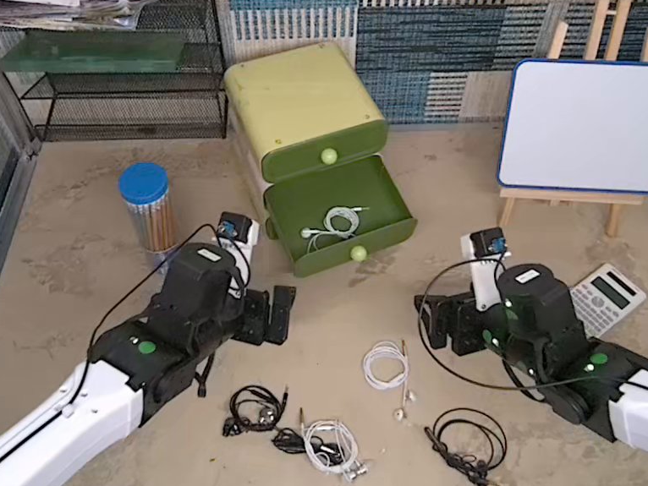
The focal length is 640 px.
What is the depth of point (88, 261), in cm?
106.7
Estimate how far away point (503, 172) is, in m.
1.026
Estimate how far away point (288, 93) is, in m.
0.976
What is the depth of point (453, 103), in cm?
124.3
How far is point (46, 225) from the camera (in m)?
1.106
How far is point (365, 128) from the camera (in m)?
0.941
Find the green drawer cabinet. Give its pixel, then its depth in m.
(311, 134), 0.924 m
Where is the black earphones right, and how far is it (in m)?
(473, 440), 0.867 m
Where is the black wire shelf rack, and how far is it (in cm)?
(162, 78), 116.5 cm
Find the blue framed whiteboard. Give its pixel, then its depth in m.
(641, 128), 0.964 m
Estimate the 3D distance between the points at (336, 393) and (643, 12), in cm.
81.2
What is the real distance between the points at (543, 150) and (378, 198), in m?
0.263
